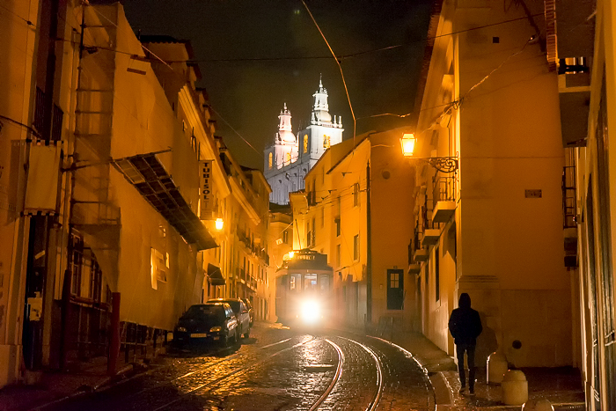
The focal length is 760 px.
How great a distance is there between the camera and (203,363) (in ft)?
61.9

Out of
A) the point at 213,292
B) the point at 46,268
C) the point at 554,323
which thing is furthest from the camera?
the point at 213,292

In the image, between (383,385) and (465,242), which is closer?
(383,385)

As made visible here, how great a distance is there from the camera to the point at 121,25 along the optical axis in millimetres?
18578

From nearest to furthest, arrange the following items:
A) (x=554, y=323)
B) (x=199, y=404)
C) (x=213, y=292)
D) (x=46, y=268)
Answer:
(x=199, y=404)
(x=46, y=268)
(x=554, y=323)
(x=213, y=292)

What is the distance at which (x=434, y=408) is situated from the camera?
38.7ft

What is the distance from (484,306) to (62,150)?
995 cm

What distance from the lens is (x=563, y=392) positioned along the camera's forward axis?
13.3 m

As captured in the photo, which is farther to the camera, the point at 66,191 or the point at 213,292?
the point at 213,292

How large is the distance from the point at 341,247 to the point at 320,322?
5587mm

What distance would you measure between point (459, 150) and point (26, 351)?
10.7 metres

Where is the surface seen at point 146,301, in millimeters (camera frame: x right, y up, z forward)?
(-4167, -2475, 19531)

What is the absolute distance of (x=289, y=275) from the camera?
2227 inches

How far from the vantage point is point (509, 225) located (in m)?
18.0

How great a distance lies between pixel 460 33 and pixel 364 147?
26357mm

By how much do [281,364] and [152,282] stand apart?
437 cm

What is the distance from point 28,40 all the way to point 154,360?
8.78 m

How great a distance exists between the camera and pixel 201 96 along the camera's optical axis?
34.9 metres

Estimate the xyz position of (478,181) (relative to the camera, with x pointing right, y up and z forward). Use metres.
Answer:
(4.08, 0.57, 18.16)

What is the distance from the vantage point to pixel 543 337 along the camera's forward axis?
1742 centimetres

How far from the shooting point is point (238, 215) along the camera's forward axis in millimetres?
50781

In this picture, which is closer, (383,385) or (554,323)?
(383,385)

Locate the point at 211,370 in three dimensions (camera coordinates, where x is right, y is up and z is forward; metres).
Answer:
(-2.18, -3.72, 17.12)
